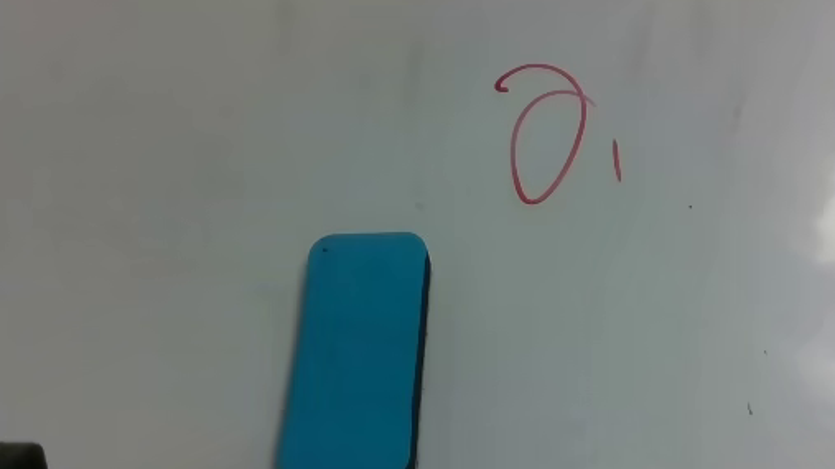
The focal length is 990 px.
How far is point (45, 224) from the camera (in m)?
0.468
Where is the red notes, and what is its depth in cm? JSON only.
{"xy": [547, 130], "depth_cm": 46.2}
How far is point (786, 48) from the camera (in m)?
0.471
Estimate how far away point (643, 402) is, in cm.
37.3
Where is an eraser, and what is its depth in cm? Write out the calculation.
Position in the image: (354, 361)
Endpoints: (292, 359), (422, 369)
Size in the image = √((422 − 292)² + (369 − 359)²) = 130 px
Physical size ≈ 5.4 cm
Depth = focal length × physical size ÷ size in the image = 990 × 5.4 ÷ 130 = 41.1 cm
